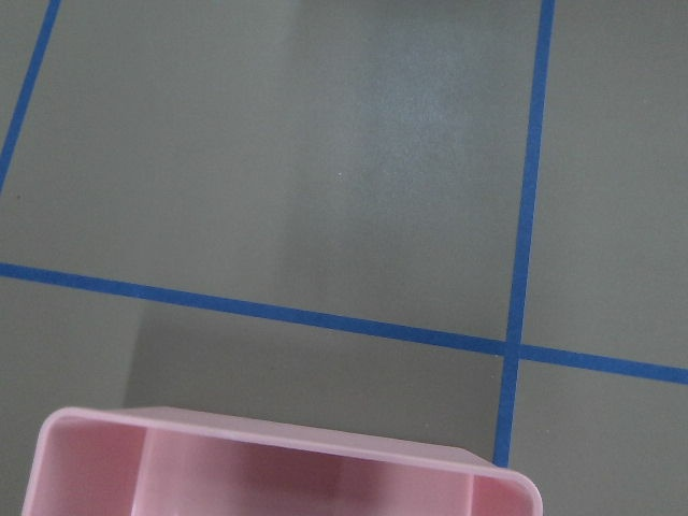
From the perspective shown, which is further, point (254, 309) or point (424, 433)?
point (254, 309)

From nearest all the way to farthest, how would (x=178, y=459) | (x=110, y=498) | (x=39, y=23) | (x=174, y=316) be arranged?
1. (x=110, y=498)
2. (x=178, y=459)
3. (x=174, y=316)
4. (x=39, y=23)

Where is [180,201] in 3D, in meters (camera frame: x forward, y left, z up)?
(0.376, 0.125, 0.041)

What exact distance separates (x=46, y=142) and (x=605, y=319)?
0.438 m

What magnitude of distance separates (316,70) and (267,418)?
0.864ft

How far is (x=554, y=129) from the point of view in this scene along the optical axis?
368 millimetres

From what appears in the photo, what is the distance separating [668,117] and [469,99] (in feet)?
0.475

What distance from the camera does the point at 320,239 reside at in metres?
0.363

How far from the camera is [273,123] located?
383 mm

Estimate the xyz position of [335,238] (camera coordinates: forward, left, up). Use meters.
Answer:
(0.363, 0.007, 0.013)

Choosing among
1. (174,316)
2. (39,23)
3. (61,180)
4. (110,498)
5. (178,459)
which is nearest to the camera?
(110,498)

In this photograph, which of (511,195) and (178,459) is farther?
(511,195)

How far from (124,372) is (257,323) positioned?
10.1cm

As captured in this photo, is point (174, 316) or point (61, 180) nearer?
point (174, 316)

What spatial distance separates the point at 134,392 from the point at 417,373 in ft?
0.653

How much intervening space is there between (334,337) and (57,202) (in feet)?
0.780

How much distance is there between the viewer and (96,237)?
375mm

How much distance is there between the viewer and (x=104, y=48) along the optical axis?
40.4 centimetres

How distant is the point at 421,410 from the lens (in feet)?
1.105

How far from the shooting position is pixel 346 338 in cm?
34.9

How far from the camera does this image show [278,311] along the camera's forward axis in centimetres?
35.5

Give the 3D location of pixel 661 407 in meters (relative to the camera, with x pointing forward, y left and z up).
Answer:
(0.327, -0.209, -0.100)

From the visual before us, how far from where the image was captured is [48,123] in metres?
0.395
